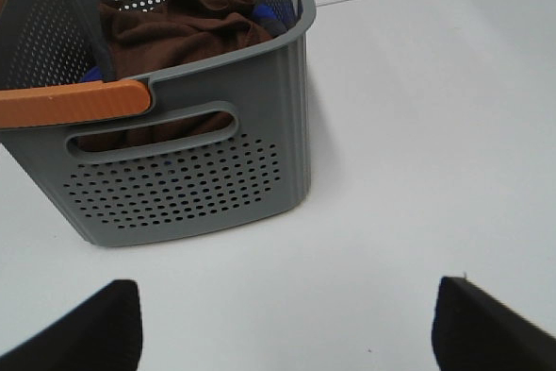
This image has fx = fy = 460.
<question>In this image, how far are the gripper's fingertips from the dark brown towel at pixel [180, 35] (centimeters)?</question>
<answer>approximately 39.6 centimeters</answer>
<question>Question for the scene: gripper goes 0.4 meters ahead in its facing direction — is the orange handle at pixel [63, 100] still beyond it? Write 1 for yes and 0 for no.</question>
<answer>0</answer>
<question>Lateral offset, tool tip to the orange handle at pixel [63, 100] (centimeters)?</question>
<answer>13.7 centimeters to the left</answer>
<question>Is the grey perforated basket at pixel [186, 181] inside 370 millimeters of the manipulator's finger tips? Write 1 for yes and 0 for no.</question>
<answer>1</answer>
